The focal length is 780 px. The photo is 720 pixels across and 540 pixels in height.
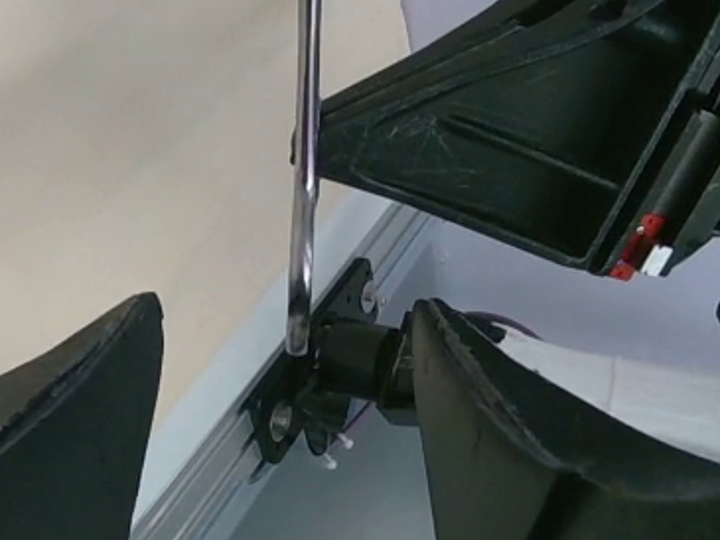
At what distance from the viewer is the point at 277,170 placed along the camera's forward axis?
55.0cm

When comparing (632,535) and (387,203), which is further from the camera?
(387,203)

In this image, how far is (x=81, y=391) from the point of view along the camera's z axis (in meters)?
0.096

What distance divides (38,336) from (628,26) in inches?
11.89

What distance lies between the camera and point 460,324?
128 millimetres

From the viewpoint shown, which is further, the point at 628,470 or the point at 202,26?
the point at 202,26

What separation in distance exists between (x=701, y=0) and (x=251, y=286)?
39.8 cm

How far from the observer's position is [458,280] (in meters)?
0.932

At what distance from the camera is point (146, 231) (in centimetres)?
43.3

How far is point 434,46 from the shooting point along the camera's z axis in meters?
0.203

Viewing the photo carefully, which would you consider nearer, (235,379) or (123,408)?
(123,408)

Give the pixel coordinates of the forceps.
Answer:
(306, 95)

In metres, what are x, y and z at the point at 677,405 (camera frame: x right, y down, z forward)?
(0.202, 0.085, 0.510)

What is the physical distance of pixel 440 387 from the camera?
0.382 ft

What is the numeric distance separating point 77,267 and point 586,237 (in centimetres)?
27.4

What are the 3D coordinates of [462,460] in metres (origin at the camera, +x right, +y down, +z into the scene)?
(0.013, 0.024, 0.100)

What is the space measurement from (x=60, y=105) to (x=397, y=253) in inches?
17.99

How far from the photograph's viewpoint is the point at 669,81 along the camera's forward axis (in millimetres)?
189
